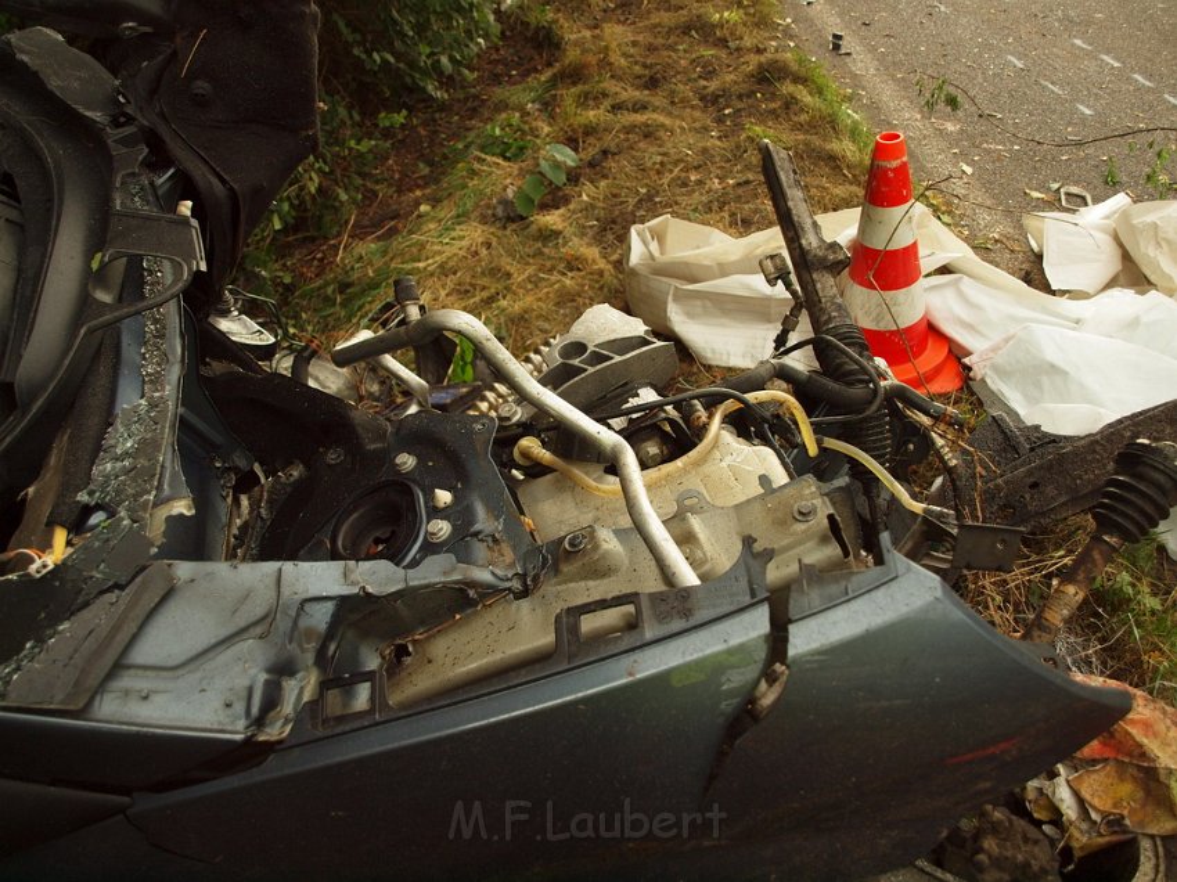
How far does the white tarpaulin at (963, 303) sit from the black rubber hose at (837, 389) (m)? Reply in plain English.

The segment joining the black rubber hose at (837, 389) and the white tarpaulin at (963, 303) has a length of 0.62 m.

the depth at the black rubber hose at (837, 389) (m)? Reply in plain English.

The black rubber hose at (837, 389) has a depth from the camera of 1.56 m.

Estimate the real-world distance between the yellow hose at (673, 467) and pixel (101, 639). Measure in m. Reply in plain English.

Pixel (101, 639) lies at a distance from the yellow hose at (673, 467) of about 0.66 m.

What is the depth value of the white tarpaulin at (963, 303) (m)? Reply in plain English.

The white tarpaulin at (963, 303) has a depth from the camera of 2.06 m.

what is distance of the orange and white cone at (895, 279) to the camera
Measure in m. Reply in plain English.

The depth of the orange and white cone at (895, 279) is 1.96 m.

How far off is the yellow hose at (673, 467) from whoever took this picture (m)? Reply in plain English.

Looking through the camera, the yellow hose at (673, 467) is about 1.40 m away.

